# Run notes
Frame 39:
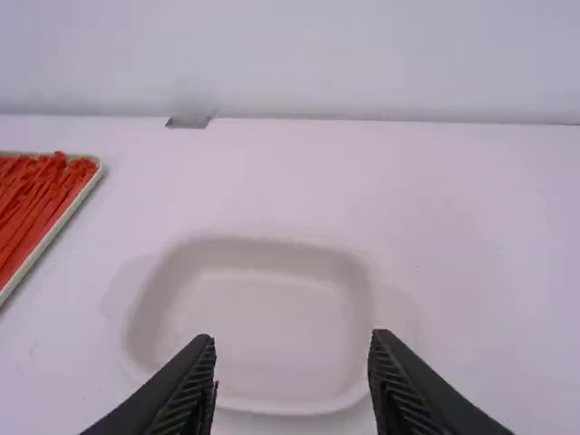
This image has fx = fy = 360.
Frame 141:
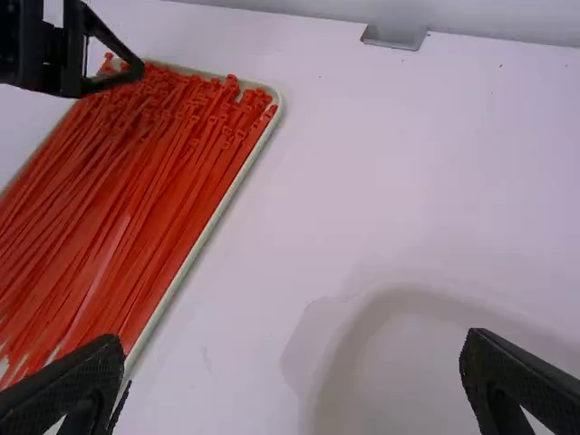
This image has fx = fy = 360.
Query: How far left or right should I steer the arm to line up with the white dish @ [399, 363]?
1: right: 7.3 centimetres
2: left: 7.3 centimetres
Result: 1
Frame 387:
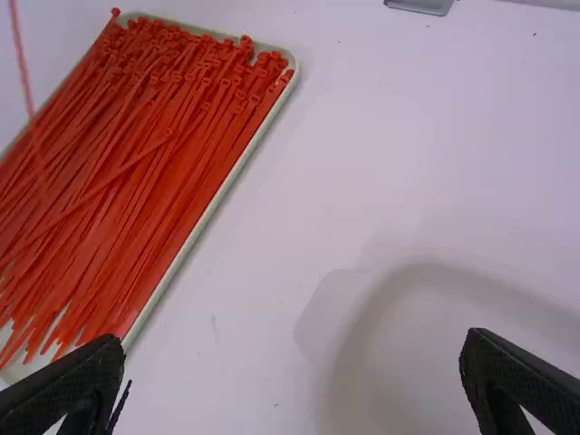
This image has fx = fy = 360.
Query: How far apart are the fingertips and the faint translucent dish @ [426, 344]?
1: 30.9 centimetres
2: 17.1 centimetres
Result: 2
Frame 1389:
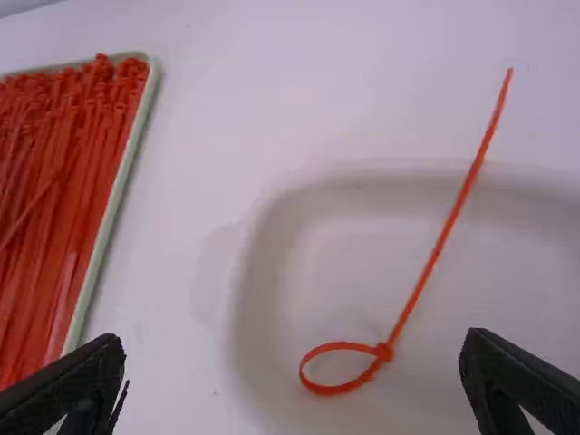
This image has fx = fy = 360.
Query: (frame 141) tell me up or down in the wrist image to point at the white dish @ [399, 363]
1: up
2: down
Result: 2
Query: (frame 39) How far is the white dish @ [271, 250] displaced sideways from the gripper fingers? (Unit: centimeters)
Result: left: 2.0 centimetres
